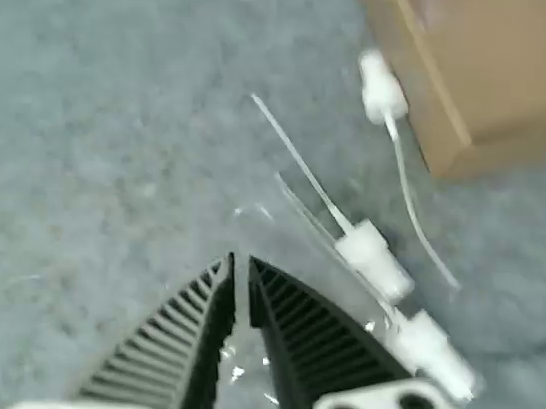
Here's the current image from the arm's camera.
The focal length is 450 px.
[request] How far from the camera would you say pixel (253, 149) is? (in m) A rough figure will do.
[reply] 0.28 meters.
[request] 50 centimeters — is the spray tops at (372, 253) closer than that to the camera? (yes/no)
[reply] yes
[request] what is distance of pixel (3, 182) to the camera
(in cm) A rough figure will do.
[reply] Estimated at 29 centimeters.
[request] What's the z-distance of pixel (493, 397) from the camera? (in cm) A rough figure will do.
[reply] Somewhere near 22 centimeters.
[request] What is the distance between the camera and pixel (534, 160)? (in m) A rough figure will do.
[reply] Looks like 0.25 meters.
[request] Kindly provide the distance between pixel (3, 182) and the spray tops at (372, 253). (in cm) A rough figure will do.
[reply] That's roughly 23 centimeters.
